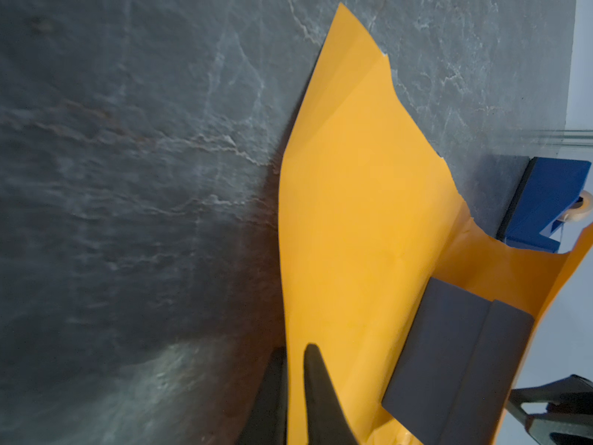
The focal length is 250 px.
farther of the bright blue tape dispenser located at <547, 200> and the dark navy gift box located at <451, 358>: the bright blue tape dispenser
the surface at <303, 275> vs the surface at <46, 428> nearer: the surface at <46, 428>
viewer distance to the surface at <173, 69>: 7.0 cm
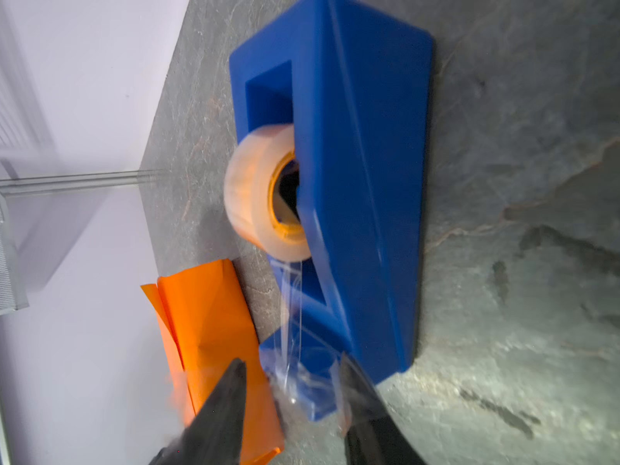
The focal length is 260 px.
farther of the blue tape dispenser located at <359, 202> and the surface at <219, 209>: the surface at <219, 209>
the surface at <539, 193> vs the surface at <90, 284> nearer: the surface at <539, 193>
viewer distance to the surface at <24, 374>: 59.7 cm
